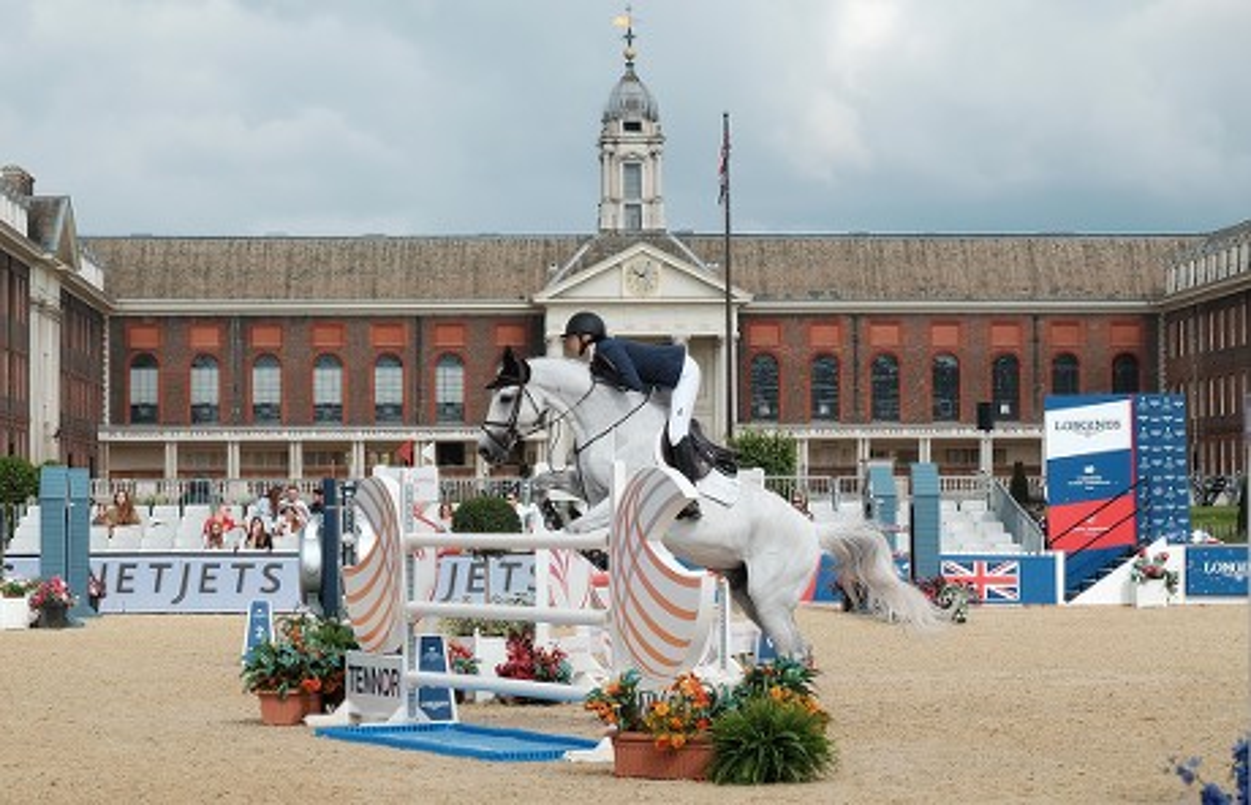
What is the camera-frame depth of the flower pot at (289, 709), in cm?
1626.6
